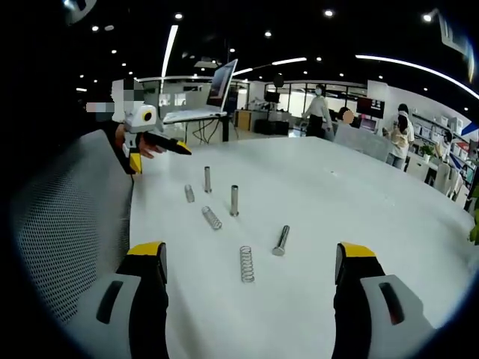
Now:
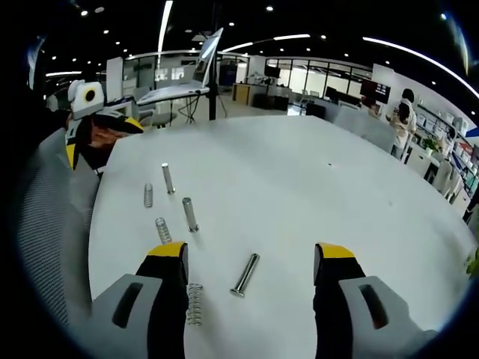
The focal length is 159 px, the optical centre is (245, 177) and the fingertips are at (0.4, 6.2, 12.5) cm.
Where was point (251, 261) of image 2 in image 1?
[285, 230]
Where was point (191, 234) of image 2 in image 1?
[232, 218]
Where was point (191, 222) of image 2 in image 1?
[235, 207]
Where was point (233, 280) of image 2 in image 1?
[274, 241]
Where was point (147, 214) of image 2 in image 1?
[192, 206]
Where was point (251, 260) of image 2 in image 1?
[284, 229]
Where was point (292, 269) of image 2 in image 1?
[315, 241]
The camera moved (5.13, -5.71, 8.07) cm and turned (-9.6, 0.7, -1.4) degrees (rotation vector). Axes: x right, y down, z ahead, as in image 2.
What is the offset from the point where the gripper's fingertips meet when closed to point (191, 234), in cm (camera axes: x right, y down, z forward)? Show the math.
In image 1: (232, 218)
Lens distortion: too large to triangulate
Estimated depth ≈ 20.5 cm
Right of the camera ≈ -7.7 cm
Down from the camera ≈ 8.1 cm
Offset = (right, down, depth) - fingertips = (-7.7, 8.1, 20.5) - (0.4, 6.2, 12.5) = (-8.1, 1.9, 8.0) cm
Is that point where the fingertips would close? no
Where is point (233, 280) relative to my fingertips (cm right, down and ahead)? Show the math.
In image 1: (274, 241)
Lens distortion: too large to triangulate
Estimated depth ≈ 15.8 cm
Right of the camera ≈ -1.4 cm
Down from the camera ≈ 12.1 cm
Offset = (right, down, depth) - fingertips = (-1.4, 12.1, 15.8) - (0.4, 6.2, 12.5) = (-1.8, 5.9, 3.3) cm
Is that point where the fingertips would close? no
